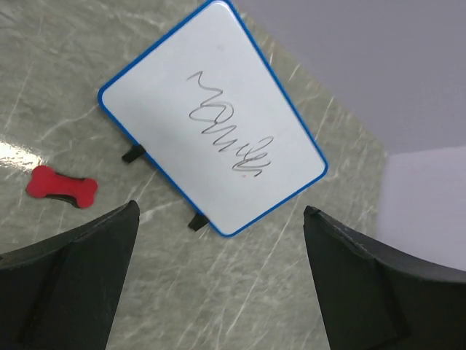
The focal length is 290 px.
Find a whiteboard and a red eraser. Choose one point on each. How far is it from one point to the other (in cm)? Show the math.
Whiteboard: at (202, 101), depth ≈ 38.7 cm
Red eraser: at (47, 184), depth ≈ 33.1 cm
Offset in the image plane ≈ 20.8 cm
Depth offset = 38.7 − 33.1 = 5.6 cm
Total distance = √(offset in the image plane² + depth offset²) = √(20.8² + 5.6²) = 21.5 cm
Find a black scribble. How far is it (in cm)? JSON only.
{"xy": [250, 157], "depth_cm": 42.9}
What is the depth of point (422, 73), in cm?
61.1
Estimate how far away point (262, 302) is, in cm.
56.2
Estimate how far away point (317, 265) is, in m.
0.12
